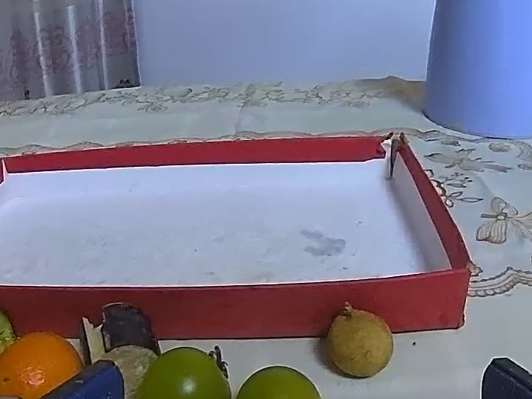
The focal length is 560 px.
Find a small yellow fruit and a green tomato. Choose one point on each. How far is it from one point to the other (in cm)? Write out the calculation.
Small yellow fruit: at (360, 342), depth ≈ 23.0 cm
Green tomato: at (182, 396), depth ≈ 19.4 cm
Difference across the image ≈ 6.9 cm
Depth difference = 23.0 − 19.4 = 3.6 cm
Distance = √(difference across the image² + depth difference²) = √(6.9² + 3.6²) = 7.8 cm
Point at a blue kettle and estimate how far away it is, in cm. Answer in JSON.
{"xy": [496, 47], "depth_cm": 51.2}
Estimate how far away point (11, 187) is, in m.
0.40
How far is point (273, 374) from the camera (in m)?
0.20
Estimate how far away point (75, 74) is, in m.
1.29
